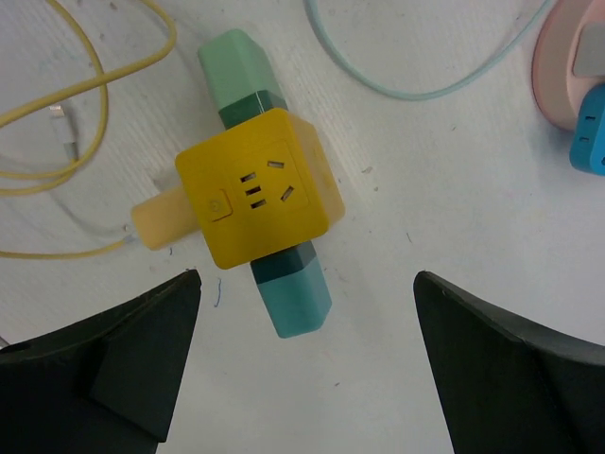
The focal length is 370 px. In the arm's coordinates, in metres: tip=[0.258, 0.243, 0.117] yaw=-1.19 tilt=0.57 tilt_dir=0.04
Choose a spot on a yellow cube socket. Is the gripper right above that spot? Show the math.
Yellow cube socket: at (260, 194)
Going straight down, the gripper lands at: (293, 249)
Offset right in the image ~ -0.015 m
Offset up in the image ~ 0.027 m
Image right, in the arm's axes = (cos(yaw), sin(yaw)) = (cos(-1.19), sin(-1.19)) = (0.372, -0.928)
Image up, in the arm's axes = (-sin(yaw), cos(yaw)) = (0.928, 0.372)
Move = offset right * image right + offset up * image up = -0.015 * (0.372, -0.928) + 0.027 * (0.928, 0.372) = (0.019, 0.024) m
Goal = tip + move = (0.258, 0.243) + (0.019, 0.024) = (0.277, 0.267) m
Length of the move = sqrt(0.019**2 + 0.024**2) = 0.031 m
Lined up (within 0.02 m)? 0.031 >= 0.02, so no
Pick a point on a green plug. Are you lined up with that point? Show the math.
Green plug: at (234, 78)
Going straight down, the gripper lands at: (293, 249)
Offset right in the image ~ -0.022 m
Offset up in the image ~ 0.077 m
Image right, in the arm's axes = (cos(yaw), sin(yaw)) = (cos(-1.19), sin(-1.19)) = (0.372, -0.928)
Image up, in the arm's axes = (-sin(yaw), cos(yaw)) = (0.928, 0.372)
Move = offset right * image right + offset up * image up = -0.022 * (0.372, -0.928) + 0.077 * (0.928, 0.372) = (0.063, 0.049) m
Goal = tip + move = (0.258, 0.243) + (0.063, 0.049) = (0.321, 0.292) m
Length of the move = sqrt(0.063**2 + 0.049**2) = 0.080 m
Lined up (within 0.02 m)? 0.080 >= 0.02, so no
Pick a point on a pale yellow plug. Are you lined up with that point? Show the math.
Pale yellow plug: at (159, 223)
Going straight down, the gripper lands at: (293, 249)
Offset right in the image ~ -0.065 m
Offset up in the image ~ 0.007 m
Image right, in the arm's axes = (cos(yaw), sin(yaw)) = (cos(-1.19), sin(-1.19)) = (0.372, -0.928)
Image up, in the arm's axes = (-sin(yaw), cos(yaw)) = (0.928, 0.372)
Move = offset right * image right + offset up * image up = -0.065 * (0.372, -0.928) + 0.007 * (0.928, 0.372) = (-0.018, 0.063) m
Goal = tip + move = (0.258, 0.243) + (-0.018, 0.063) = (0.240, 0.306) m
Length of the move = sqrt((-0.018)**2 + 0.063**2) = 0.066 m
Lined up (within 0.02 m)? 0.066 >= 0.02, so no
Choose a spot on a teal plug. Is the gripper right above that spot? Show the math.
Teal plug: at (293, 301)
Going straight down, the gripper lands at: (293, 249)
Offset right in the image ~ -0.002 m
Offset up in the image ~ -0.026 m
Image right, in the arm's axes = (cos(yaw), sin(yaw)) = (cos(-1.19), sin(-1.19)) = (0.372, -0.928)
Image up, in the arm's axes = (-sin(yaw), cos(yaw)) = (0.928, 0.372)
Move = offset right * image right + offset up * image up = -0.002 * (0.372, -0.928) + (-0.026) * (0.928, 0.372) = (-0.025, -0.008) m
Goal = tip + move = (0.258, 0.243) + (-0.025, -0.008) = (0.233, 0.235) m
Length of the move = sqrt((-0.025)**2 + (-0.008)**2) = 0.026 m
Lined up (within 0.02 m)? 0.026 >= 0.02, so no
